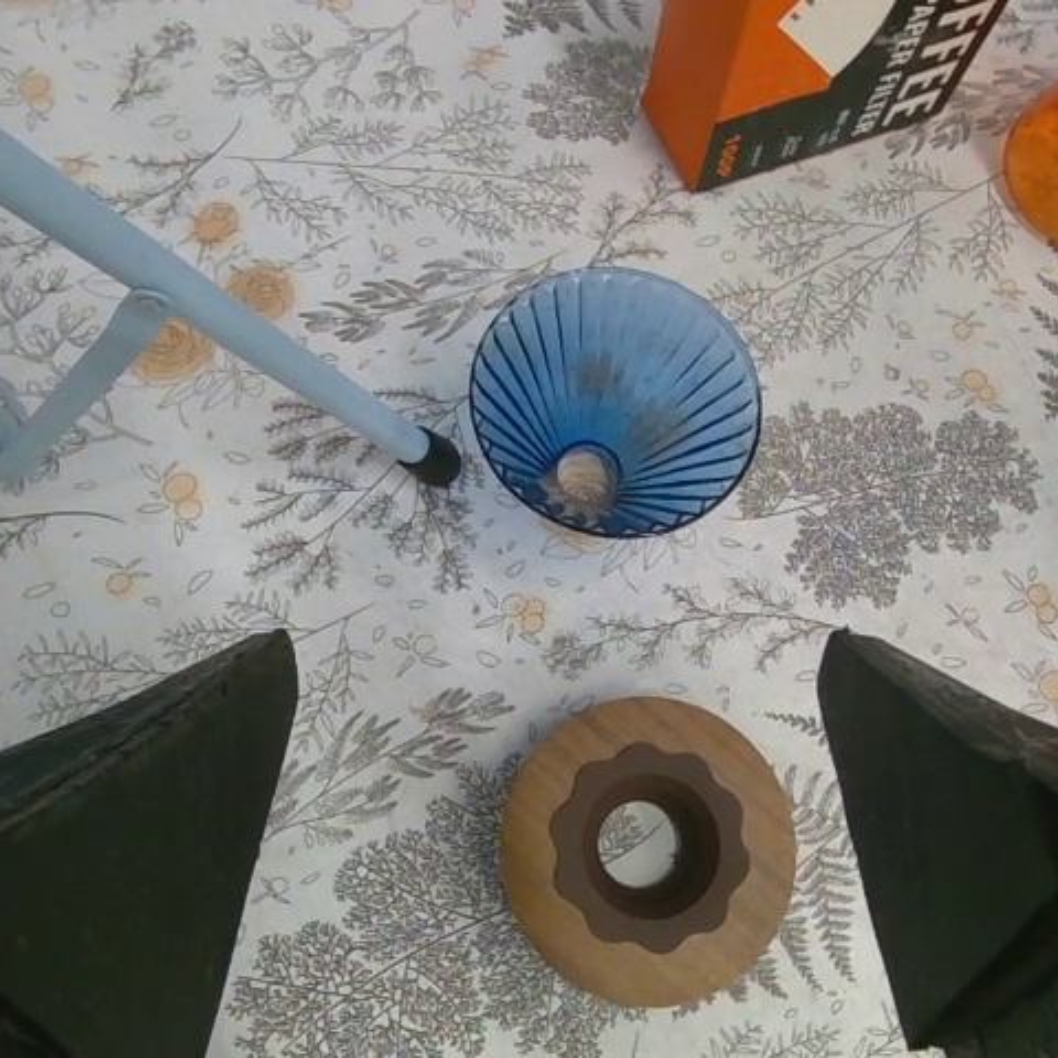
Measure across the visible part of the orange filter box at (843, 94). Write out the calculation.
Physical size ≈ 14.1 cm
Opposite edges: (644, 94), (951, 94)
Apparent size = 951 - 644 = 307 px
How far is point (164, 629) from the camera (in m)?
0.350
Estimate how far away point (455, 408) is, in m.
0.385
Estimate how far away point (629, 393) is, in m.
0.360
